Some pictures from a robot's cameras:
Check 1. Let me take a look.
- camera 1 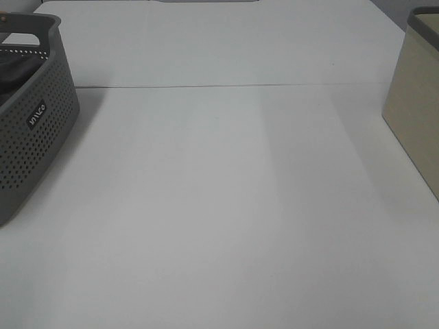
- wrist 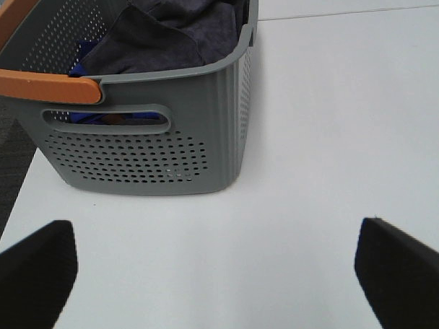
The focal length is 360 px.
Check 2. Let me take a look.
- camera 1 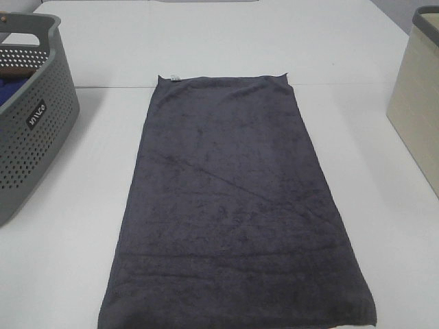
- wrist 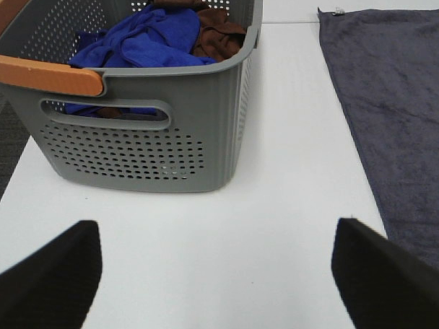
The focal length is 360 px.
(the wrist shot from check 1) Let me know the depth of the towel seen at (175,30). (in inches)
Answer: 18.1 inches
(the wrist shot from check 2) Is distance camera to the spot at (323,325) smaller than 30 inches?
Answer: Yes
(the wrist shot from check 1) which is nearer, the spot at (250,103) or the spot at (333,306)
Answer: The spot at (333,306)
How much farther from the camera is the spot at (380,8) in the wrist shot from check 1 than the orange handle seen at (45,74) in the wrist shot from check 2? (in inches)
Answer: 15.3 inches
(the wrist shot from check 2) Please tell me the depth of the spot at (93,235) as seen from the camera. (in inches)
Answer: 4.4 inches
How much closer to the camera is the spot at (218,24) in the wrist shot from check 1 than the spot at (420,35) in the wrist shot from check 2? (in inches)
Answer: 5.7 inches
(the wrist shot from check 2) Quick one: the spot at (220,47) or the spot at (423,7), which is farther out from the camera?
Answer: The spot at (423,7)
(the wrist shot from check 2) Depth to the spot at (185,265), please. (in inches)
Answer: 14.9 inches
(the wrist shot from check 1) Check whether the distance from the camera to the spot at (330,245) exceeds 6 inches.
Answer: Yes
